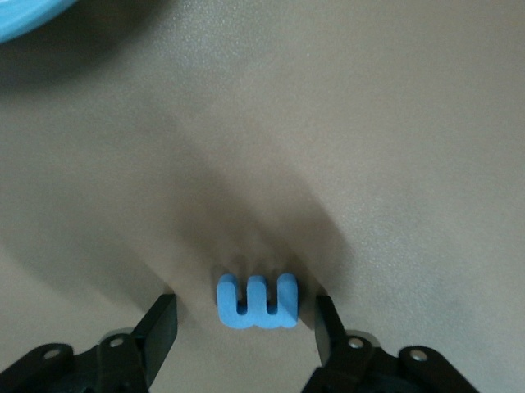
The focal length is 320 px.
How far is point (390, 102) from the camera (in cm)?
12.8
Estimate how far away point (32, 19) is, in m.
0.097
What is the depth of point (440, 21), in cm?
12.1
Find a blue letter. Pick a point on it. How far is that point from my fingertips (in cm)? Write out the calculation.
Where the fingertips would meet: pixel (245, 320), depth ≈ 16.4 cm
Blue letter: pixel (256, 301), depth ≈ 14.3 cm
Ahead = object depth - fingertip depth = 14.3 - 16.4 = -2.1 cm
Right of the fingertips ≈ 0.6 cm
Down from the fingertips ≈ -1.6 cm
Total distance = √(ahead² + right² + down²) = √((-2.1)² + 0.6² + (-1.6)²) = 2.7 cm
